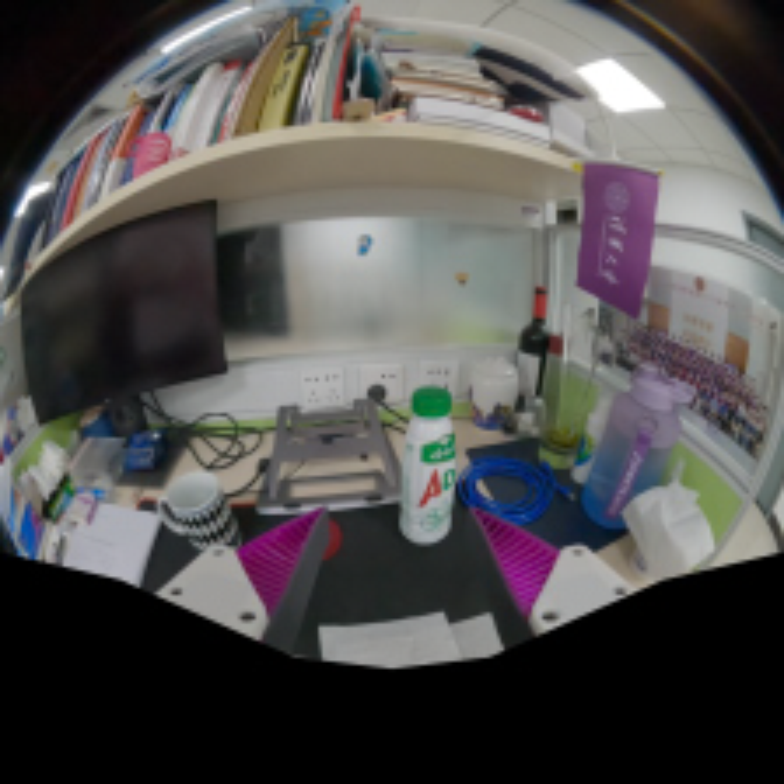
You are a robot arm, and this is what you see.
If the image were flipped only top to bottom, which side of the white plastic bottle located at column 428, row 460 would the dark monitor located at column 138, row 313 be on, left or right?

Left.

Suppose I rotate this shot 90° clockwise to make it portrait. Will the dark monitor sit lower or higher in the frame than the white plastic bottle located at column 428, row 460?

Higher.

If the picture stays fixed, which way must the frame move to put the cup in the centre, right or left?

Left.

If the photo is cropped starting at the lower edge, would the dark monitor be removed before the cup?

No.

